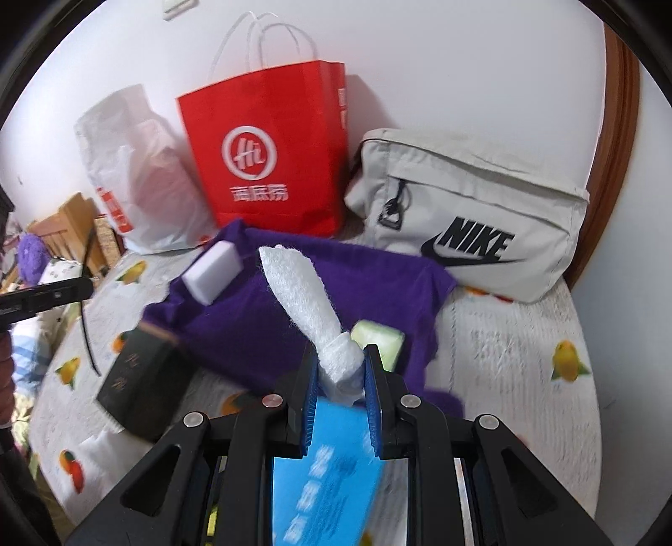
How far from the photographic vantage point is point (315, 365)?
104mm

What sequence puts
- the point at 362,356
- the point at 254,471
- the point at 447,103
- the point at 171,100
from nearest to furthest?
the point at 254,471 → the point at 362,356 → the point at 447,103 → the point at 171,100

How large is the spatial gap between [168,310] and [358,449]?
28.8 centimetres

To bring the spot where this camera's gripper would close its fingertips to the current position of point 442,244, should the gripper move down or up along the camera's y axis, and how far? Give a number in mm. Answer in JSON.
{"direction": "up", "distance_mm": 87}

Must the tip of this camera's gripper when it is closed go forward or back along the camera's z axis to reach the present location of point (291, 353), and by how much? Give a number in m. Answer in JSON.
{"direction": "forward", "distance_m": 0.144}

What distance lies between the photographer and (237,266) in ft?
1.17

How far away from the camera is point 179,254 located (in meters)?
0.42

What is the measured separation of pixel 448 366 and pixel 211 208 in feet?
1.52

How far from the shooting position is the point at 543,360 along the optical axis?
244 mm

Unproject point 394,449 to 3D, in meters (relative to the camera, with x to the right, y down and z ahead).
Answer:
(0.015, 0.047, 0.062)

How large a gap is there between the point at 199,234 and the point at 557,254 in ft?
1.89

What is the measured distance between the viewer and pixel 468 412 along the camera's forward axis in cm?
21.7

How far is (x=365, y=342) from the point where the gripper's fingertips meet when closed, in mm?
128

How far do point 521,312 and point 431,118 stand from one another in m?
0.33

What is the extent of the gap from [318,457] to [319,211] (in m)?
0.31

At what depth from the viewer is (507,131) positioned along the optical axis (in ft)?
1.01

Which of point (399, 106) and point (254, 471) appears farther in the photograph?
point (399, 106)

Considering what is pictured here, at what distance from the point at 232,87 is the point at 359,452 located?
1.366 ft

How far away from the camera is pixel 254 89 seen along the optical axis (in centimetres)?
24.3

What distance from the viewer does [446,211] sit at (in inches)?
10.94

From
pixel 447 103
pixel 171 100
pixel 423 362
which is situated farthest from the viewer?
pixel 171 100

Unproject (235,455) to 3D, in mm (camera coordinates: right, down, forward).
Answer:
(-26, 42, 50)

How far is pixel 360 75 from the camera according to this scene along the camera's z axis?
302 millimetres

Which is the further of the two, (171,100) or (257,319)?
(171,100)

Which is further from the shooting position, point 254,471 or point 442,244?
point 442,244

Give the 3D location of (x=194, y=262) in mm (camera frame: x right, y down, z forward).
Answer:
(-215, -34, 335)

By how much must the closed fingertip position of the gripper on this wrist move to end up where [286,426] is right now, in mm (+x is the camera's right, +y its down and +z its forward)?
(-18, 7, -60)
